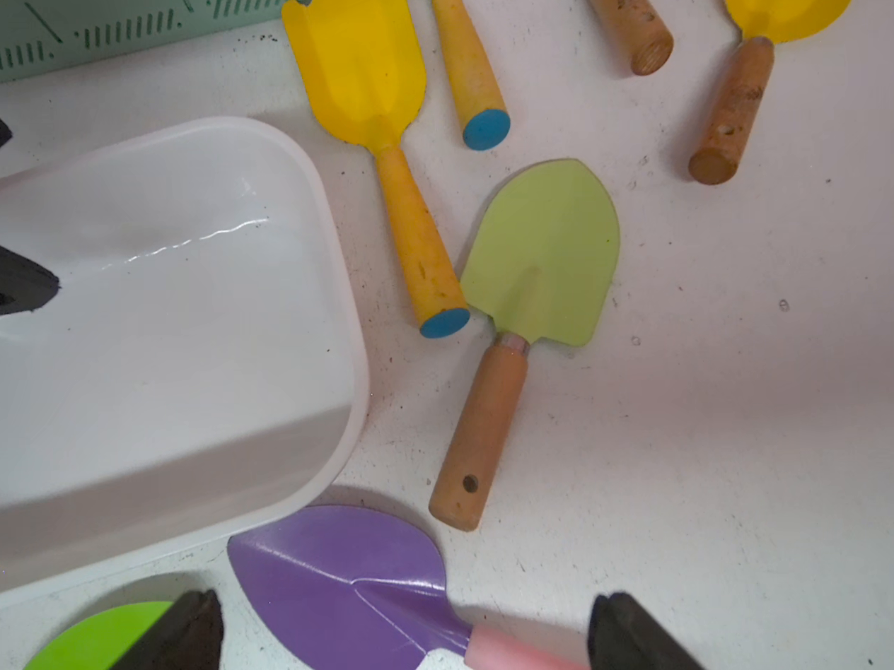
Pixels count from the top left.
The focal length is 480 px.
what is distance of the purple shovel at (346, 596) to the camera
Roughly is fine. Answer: By my estimate, the purple shovel at (346, 596) is 23 cm from the camera.
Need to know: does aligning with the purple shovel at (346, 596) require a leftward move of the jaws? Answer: yes
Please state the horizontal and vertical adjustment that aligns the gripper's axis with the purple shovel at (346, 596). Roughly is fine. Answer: To center the purple shovel at (346, 596) on the tool axis, the gripper moves 3 cm left and 11 cm down.
